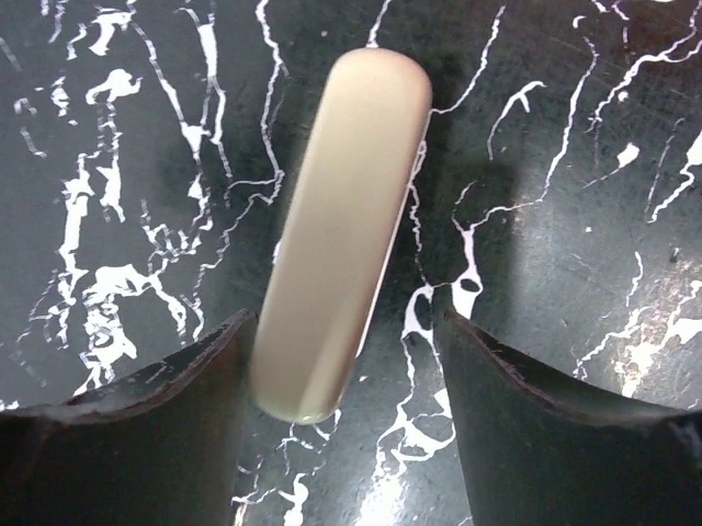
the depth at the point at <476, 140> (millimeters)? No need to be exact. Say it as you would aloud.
one hundred forty-four millimetres

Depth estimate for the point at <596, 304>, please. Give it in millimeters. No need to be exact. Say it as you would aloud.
one hundred fifty-one millimetres

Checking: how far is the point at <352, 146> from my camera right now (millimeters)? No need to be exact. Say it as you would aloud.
one hundred eleven millimetres

